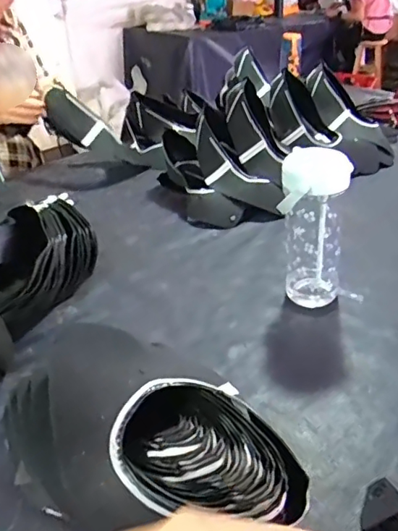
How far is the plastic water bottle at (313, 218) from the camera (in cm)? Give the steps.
Endpoints: (318, 147), (314, 308)
Real span ≈ 22.2 cm
Span in the image = sqrt((318 - 314)^2 + (308 - 147)^2) = 161 px
Focal length ≈ 530 px
Distance = focal length * real span / span in the image = 530 * 22.2 / 161 = 73.1 cm
